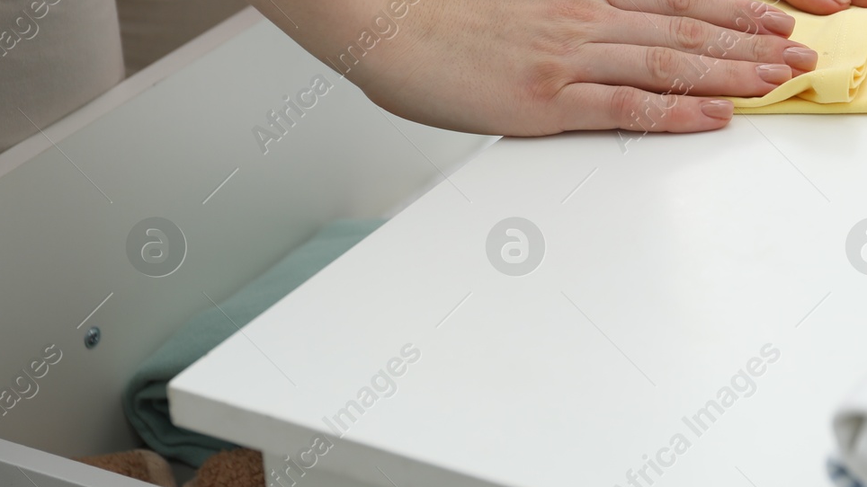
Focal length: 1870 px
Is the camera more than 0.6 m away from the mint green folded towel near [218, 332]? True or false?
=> true
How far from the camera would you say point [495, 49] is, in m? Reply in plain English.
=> Somewhere near 0.794 m.
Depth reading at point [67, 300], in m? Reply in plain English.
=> The depth is 0.861 m.
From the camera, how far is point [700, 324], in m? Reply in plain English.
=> I'd say 0.674 m.
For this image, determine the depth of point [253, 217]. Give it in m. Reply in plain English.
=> The depth is 0.967 m.
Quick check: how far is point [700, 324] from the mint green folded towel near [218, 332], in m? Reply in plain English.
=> Best guess: 0.332 m.
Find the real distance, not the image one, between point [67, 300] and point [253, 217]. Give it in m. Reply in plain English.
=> Close to 0.125 m.
